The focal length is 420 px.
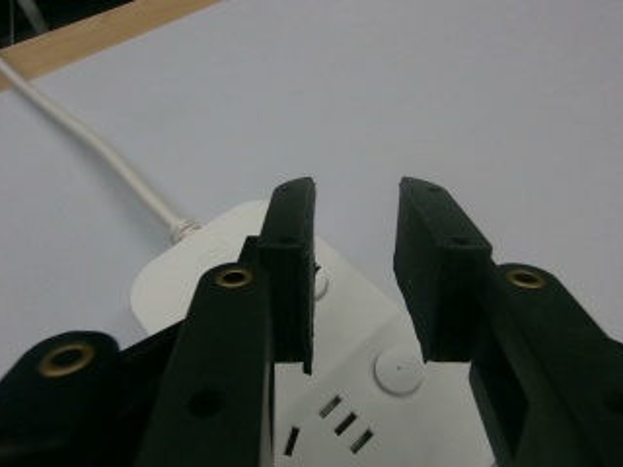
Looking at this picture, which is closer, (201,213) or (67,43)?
(201,213)

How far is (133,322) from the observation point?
0.583ft

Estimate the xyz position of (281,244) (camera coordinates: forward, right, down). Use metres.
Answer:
(0.081, -0.006, 0.002)

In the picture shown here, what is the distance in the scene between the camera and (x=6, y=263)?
19.8cm

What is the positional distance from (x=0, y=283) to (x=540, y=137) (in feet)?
0.93

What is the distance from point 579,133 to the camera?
0.773ft

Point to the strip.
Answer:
(207, 263)

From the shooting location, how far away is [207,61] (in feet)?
0.97

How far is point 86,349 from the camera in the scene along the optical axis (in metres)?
0.06

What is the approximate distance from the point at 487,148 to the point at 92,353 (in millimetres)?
222

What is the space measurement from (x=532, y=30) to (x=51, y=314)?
351 millimetres

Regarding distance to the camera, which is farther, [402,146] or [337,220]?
[402,146]

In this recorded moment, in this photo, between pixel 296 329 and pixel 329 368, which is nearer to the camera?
pixel 296 329

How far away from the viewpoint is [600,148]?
22.7cm

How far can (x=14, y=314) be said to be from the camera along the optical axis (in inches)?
7.21

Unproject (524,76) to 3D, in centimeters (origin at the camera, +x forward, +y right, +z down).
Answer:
(26.9, 13.9, -10.2)

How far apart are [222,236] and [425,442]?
0.323 ft

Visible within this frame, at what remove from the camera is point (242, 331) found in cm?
6.4
